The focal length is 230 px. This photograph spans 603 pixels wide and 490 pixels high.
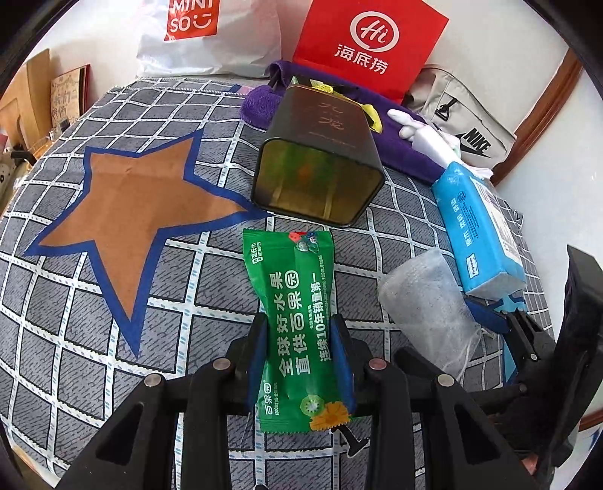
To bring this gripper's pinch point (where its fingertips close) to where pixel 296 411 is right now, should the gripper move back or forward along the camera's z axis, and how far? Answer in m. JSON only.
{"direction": "back", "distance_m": 0.033}

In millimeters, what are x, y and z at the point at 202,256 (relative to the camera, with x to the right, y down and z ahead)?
(-58, -4, 133)

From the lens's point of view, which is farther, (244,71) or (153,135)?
(244,71)

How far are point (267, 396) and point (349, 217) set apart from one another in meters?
0.133

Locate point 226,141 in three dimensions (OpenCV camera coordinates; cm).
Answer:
(-6.6, -11.0, 18.6)

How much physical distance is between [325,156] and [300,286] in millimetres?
75

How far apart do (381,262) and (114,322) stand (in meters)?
0.189

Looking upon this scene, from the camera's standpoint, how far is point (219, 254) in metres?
0.137

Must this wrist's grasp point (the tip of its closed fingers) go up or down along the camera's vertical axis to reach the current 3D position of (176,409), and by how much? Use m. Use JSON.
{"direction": "down", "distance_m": 0.018}

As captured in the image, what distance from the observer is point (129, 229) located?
0.403 ft

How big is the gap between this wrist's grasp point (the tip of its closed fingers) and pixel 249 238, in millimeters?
57

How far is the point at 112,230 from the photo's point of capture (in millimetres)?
118

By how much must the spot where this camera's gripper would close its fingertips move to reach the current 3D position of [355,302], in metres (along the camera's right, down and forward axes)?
(0.039, -0.008, 0.019)

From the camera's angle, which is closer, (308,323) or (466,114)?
(308,323)

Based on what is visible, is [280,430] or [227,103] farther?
[227,103]

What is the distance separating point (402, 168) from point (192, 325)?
0.900ft

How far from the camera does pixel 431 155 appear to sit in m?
0.260

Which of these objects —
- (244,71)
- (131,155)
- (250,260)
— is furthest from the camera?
(244,71)

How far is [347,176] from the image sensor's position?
0.136m

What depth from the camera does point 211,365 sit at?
75 millimetres

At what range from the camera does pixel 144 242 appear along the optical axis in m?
0.123

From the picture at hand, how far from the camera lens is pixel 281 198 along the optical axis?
0.158 meters

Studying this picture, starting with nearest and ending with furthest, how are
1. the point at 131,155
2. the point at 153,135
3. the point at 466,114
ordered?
the point at 131,155, the point at 153,135, the point at 466,114

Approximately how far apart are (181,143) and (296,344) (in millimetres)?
195

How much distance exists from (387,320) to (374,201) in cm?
12.0

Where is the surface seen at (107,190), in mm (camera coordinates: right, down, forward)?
(-149, -56, 129)

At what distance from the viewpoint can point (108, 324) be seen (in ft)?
0.310
